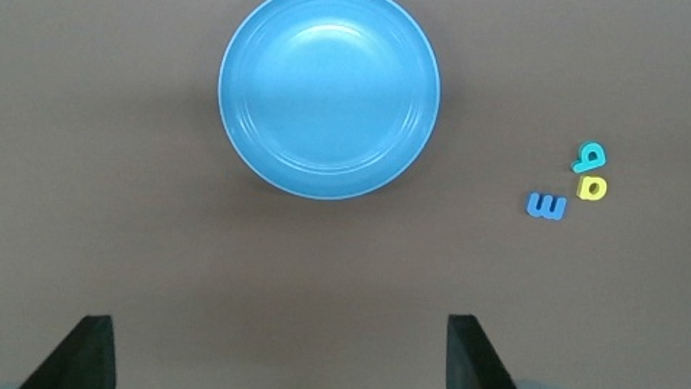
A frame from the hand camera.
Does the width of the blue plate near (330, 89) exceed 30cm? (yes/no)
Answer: no
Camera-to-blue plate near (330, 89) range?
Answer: 52.2cm
